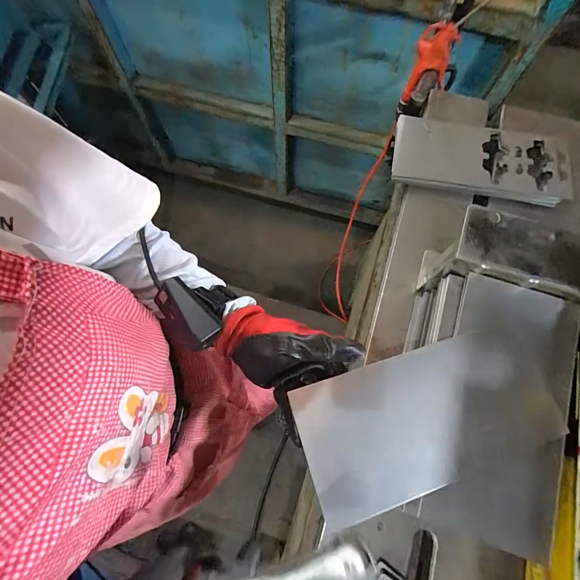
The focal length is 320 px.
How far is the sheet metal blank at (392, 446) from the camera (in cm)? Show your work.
Endpoints: (292, 413), (474, 355)
Real size: about 17.8 cm
Size in pixels = sqrt((474 - 292)^2 + (413 - 355)^2) = 191 px
Depth = focal length * real size / size in pixels = 320 * 17.8 / 191 = 29.8 cm
